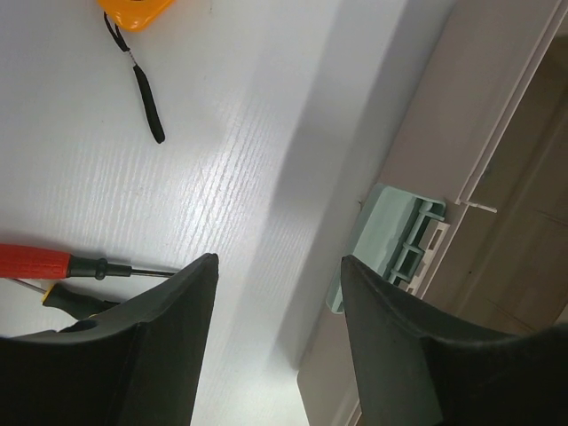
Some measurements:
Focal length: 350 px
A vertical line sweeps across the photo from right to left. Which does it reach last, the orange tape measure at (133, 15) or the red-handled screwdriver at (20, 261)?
The red-handled screwdriver

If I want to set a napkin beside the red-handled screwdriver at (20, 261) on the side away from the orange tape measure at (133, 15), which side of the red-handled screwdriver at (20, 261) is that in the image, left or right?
Left

